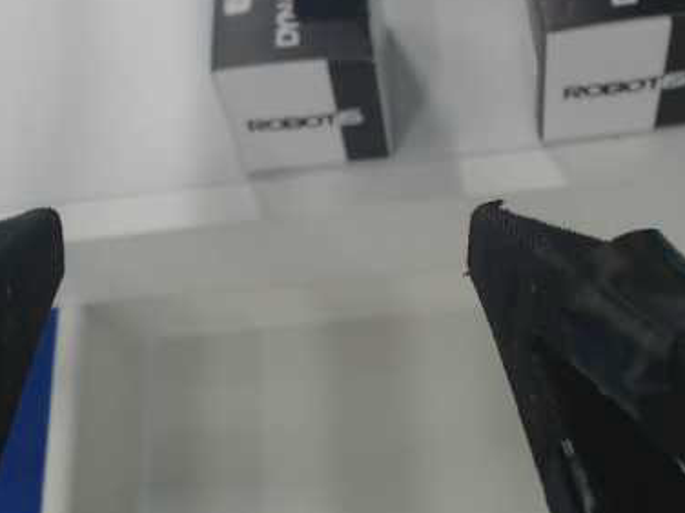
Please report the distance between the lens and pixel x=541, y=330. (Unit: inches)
Roughly 5.1 inches.

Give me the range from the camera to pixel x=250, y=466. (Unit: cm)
The camera is 42.1 centimetres from pixel x=250, y=466.

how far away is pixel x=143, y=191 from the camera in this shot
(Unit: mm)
Roughly 384 millimetres.

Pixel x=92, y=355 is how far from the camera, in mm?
Somewhere near 412 millimetres.

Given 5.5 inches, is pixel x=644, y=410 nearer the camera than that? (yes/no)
yes

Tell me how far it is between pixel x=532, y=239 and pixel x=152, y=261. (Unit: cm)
Around 27.1 centimetres, point to point.

